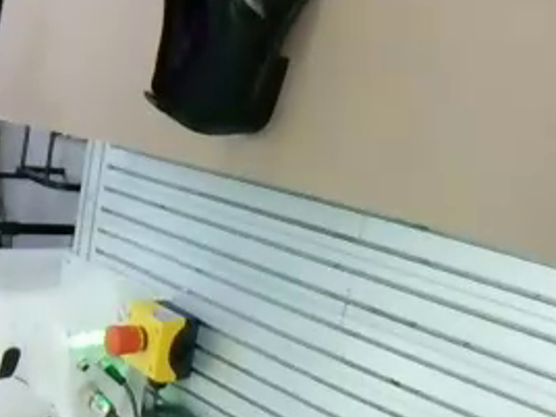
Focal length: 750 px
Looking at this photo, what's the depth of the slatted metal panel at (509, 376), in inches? 24.0 in.
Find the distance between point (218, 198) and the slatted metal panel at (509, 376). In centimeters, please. 41.1 cm.
